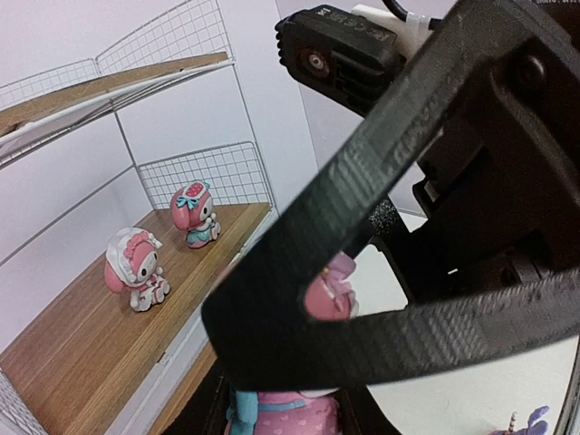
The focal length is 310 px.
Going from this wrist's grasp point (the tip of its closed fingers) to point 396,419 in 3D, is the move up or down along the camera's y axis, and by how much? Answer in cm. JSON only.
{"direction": "down", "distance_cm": 19.9}

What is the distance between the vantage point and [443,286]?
0.378ft

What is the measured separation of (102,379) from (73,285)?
16.7cm

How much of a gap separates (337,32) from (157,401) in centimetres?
52.3

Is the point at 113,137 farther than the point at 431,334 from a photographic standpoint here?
Yes

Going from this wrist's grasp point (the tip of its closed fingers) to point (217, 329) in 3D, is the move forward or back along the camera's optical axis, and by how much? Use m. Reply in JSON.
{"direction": "back", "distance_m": 0.051}

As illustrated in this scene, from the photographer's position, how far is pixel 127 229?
21.3cm

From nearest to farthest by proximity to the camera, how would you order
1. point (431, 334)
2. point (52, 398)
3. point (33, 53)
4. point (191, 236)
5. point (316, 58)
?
point (431, 334) < point (316, 58) < point (52, 398) < point (191, 236) < point (33, 53)

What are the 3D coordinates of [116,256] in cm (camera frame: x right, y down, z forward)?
(-11.4, 3.0, 19.1)

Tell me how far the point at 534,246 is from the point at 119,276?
0.733 feet

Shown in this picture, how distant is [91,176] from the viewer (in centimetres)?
44.8

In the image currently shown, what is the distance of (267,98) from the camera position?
2.493ft

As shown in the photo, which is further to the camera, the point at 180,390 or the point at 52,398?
the point at 180,390

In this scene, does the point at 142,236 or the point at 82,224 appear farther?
the point at 82,224

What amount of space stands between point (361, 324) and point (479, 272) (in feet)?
0.252

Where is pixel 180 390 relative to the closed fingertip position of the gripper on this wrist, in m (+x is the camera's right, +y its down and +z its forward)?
(-0.155, 0.222, 0.313)

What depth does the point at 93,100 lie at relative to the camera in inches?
5.42

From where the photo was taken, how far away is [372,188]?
0.131ft

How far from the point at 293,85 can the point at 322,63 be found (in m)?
0.747

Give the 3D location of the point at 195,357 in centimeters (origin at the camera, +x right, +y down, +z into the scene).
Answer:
(-14.6, 24.6, 47.1)

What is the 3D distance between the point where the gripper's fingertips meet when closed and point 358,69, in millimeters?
112

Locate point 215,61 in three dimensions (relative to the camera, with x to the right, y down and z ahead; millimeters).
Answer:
(-58, -132, 243)

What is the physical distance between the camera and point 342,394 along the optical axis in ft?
0.232

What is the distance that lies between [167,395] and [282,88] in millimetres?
750

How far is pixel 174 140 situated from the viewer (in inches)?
22.67

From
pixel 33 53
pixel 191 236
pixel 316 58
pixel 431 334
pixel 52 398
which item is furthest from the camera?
pixel 33 53

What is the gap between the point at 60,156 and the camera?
0.404 meters
